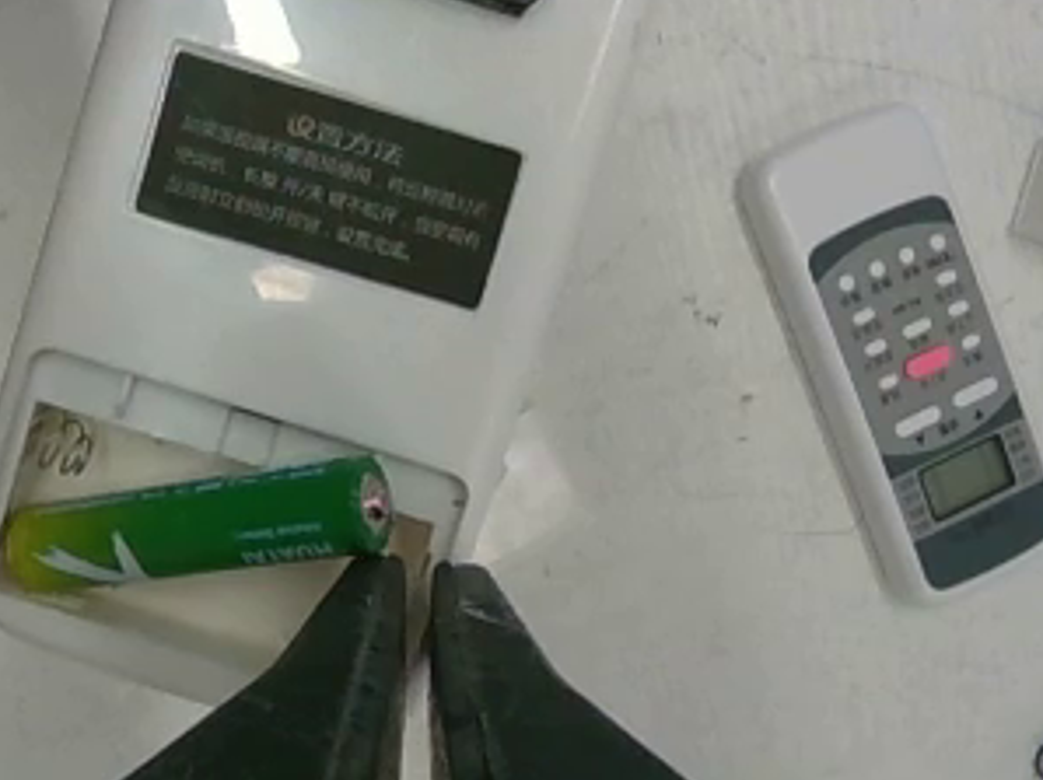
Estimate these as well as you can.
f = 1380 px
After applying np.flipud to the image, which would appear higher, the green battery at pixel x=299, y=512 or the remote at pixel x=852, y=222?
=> The green battery.
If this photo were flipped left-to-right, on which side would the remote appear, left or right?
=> Left.
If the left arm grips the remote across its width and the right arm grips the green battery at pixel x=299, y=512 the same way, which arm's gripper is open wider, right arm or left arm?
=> Left arm.
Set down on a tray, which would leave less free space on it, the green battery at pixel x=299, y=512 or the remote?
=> The remote.
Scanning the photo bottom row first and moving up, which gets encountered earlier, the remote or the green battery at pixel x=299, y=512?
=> The green battery.
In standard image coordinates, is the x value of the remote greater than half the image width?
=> Yes.
